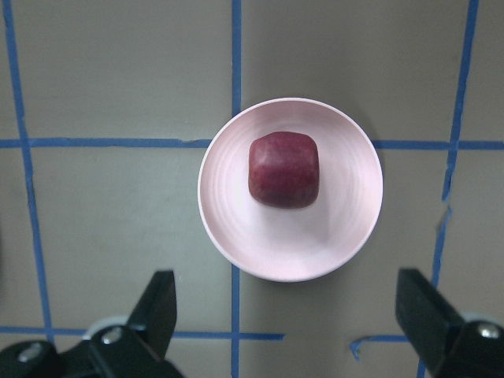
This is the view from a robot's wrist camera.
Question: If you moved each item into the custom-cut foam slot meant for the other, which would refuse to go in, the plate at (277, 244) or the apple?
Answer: The plate.

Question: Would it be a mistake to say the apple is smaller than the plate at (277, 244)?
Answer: No.

